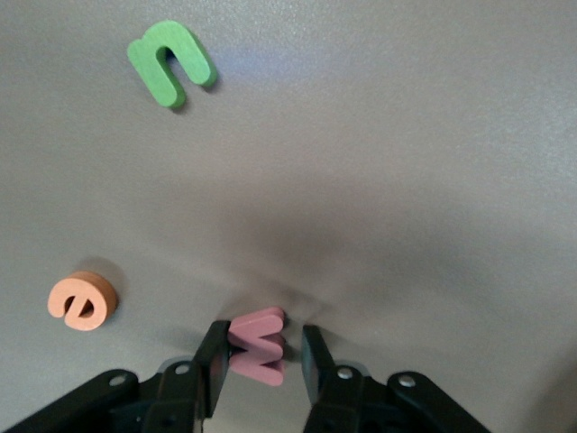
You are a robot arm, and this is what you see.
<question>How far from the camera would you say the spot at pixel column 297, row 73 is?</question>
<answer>12.6 cm</answer>
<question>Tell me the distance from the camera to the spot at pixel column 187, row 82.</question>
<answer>12.9 cm</answer>
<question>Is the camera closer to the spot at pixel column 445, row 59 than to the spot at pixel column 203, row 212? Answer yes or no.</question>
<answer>Yes</answer>
